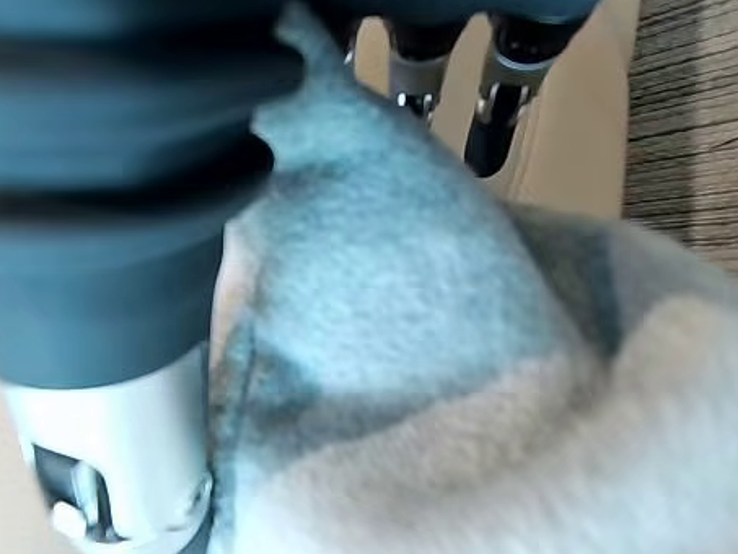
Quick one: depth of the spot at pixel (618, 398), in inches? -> Looks like 3.4 in.
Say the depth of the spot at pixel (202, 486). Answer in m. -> That's 0.082 m.
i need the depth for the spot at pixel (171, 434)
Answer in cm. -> The depth is 7.3 cm.
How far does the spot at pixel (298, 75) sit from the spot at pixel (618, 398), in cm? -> Around 6.9 cm.
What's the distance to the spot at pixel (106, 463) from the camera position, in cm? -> Approximately 7.0 cm.
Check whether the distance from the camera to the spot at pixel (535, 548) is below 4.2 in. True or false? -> true
